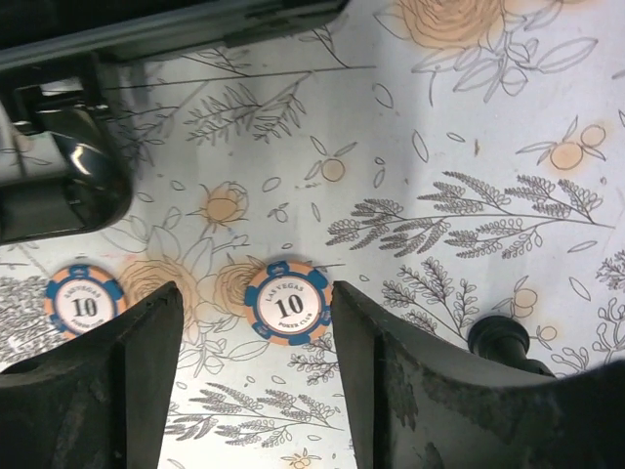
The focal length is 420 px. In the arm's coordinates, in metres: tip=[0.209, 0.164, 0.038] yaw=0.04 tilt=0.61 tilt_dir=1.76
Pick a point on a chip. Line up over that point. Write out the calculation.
Chip: at (287, 297)
Spot straight below the gripper: (265, 260)
Error right in the picture ≈ 0.010 m
Error up in the picture ≈ -0.016 m
Picture right, in the arm's axes = (cos(yaw), sin(yaw)) = (cos(0.04), sin(0.04)) = (0.999, 0.040)
Picture up, in the arm's axes = (-sin(yaw), cos(yaw)) = (-0.040, 0.999)
Move = error right * picture right + error up * picture up = 0.010 * (0.999, 0.040) + (-0.016) * (-0.040, 0.999) = (0.011, -0.016) m
Goal = tip + move = (0.209, 0.164) + (0.011, -0.016) = (0.220, 0.148) m
Length of the move = sqrt(0.011^2 + (-0.016)^2) = 0.019 m
Lined up already (within 0.02 m)? 0.019 < 0.02, so yes
